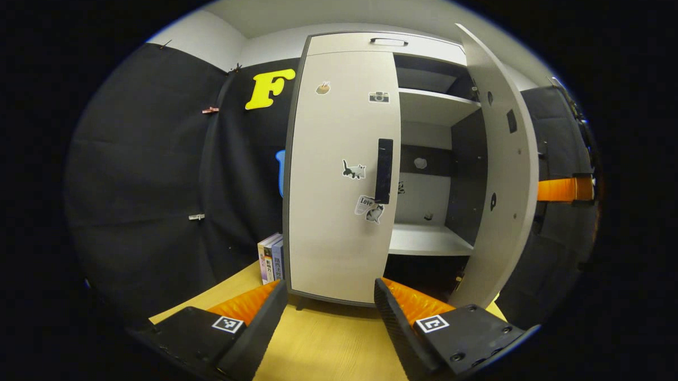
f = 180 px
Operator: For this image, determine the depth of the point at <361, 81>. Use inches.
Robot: 14.7 inches
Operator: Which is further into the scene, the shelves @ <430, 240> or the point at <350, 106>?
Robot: the shelves @ <430, 240>
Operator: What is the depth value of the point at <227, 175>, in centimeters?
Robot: 87.8 centimeters
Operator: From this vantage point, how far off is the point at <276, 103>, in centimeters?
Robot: 82.0 centimeters
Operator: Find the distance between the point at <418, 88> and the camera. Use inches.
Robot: 22.1 inches
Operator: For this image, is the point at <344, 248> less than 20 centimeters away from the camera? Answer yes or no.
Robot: no
